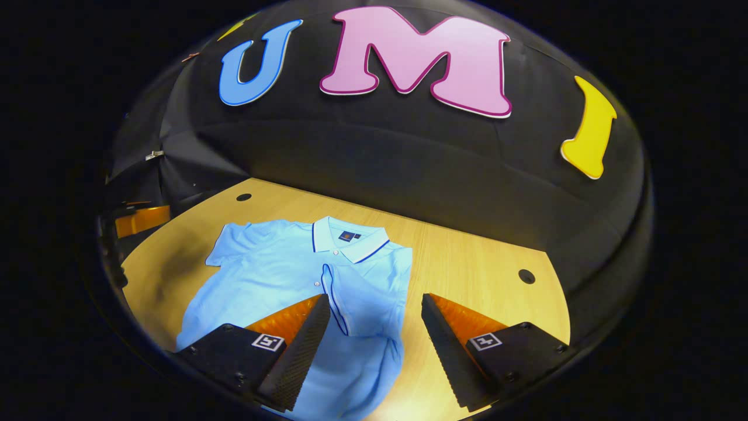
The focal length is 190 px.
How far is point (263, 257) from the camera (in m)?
0.306
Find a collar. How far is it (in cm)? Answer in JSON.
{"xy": [359, 250], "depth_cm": 35.4}
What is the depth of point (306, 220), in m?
0.435
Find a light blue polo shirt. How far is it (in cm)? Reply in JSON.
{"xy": [287, 261], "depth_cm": 30.9}
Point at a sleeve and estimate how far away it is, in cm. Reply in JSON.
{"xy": [240, 240], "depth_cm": 32.3}
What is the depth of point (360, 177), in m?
0.433
